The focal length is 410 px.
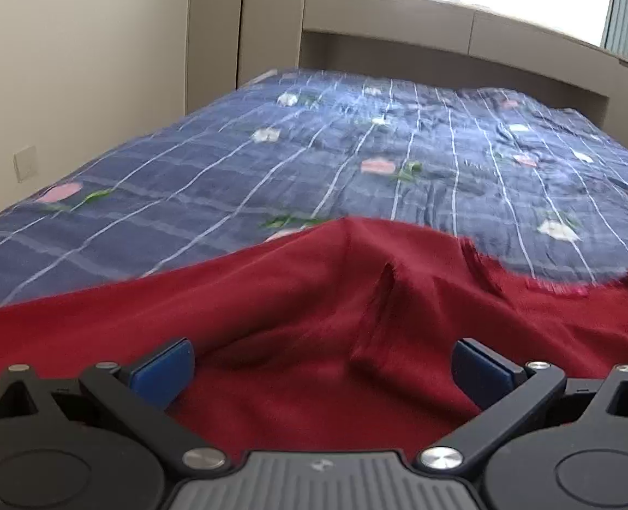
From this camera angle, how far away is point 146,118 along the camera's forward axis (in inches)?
58.95

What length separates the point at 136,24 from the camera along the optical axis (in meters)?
1.245

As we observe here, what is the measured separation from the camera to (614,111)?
130.3cm

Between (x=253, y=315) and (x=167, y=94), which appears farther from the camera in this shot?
(x=167, y=94)

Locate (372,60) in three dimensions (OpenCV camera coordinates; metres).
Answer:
(0.266, -0.888, 1.686)

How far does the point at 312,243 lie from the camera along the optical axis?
261 millimetres

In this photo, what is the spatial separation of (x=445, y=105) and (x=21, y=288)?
2.991 feet

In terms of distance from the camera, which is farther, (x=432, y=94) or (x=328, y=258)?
(x=432, y=94)

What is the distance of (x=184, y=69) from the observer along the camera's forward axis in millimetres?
1666

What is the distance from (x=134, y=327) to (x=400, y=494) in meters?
0.169

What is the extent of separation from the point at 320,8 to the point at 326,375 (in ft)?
5.400

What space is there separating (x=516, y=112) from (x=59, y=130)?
1.334 metres

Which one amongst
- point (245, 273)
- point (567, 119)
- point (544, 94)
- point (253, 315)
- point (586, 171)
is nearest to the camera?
point (253, 315)

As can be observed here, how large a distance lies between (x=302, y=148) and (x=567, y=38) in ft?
4.798

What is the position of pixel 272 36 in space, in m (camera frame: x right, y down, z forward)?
(-0.179, -0.916, 1.520)

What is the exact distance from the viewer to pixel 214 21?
1529 millimetres

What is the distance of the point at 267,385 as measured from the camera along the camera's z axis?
180 millimetres

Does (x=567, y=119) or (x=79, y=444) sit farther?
(x=567, y=119)

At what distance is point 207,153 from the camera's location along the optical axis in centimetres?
45.8

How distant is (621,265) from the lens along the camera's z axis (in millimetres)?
315

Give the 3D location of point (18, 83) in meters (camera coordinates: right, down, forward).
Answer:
(-0.839, -0.473, 0.840)

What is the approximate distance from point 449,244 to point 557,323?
0.343 feet

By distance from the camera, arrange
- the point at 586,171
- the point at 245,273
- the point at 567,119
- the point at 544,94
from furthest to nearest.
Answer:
the point at 544,94 → the point at 567,119 → the point at 586,171 → the point at 245,273
